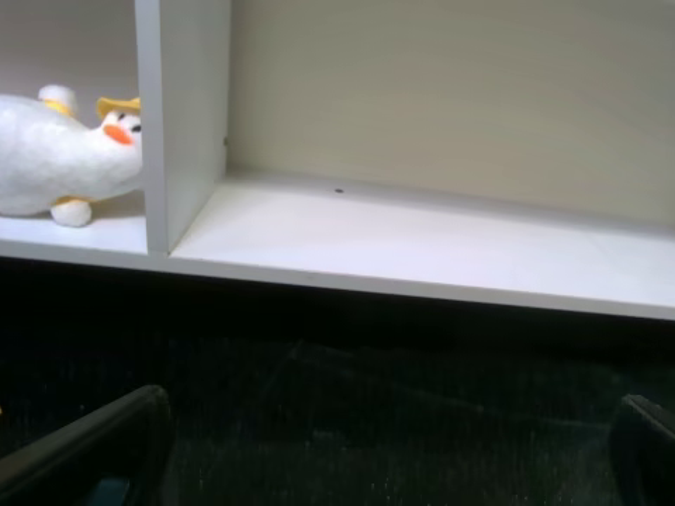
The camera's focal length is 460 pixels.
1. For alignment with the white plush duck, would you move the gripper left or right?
Left.
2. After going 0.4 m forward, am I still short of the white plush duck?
No.
